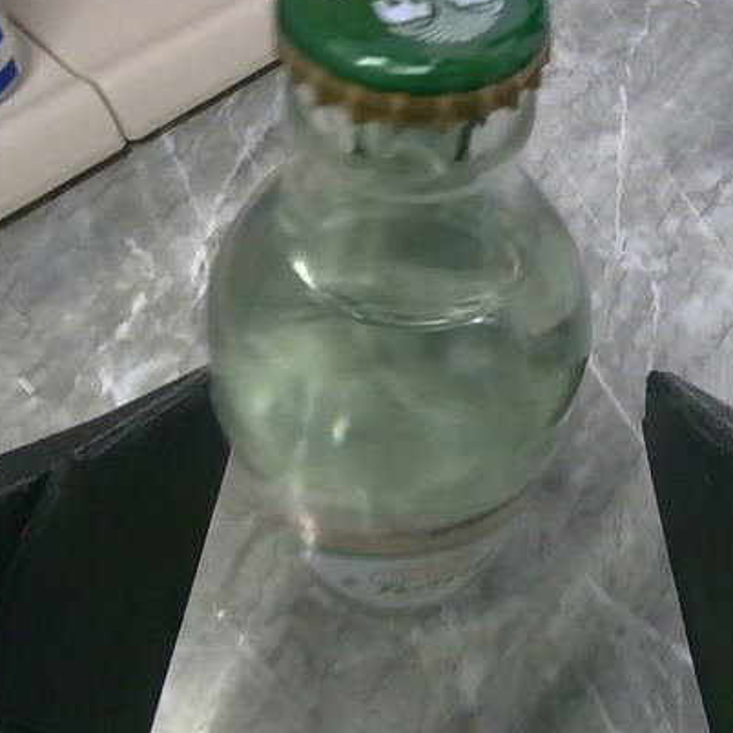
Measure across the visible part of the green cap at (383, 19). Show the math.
True size: about 2.6 cm
Endpoints: (278, 19), (547, 19)
Apparent size = 547 - 278 = 269 px
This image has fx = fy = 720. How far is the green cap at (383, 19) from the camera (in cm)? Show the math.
Depth = focal length * true size / apparent size = 720 * 2.6 / 269 = 7.0 cm
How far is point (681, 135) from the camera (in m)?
0.305
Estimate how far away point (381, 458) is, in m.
0.102
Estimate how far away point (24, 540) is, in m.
0.079
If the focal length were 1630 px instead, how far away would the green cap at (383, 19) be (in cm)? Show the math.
Depth = focal length * true size / apparent size = 1630 * 2.6 / 269 = 15.8 cm
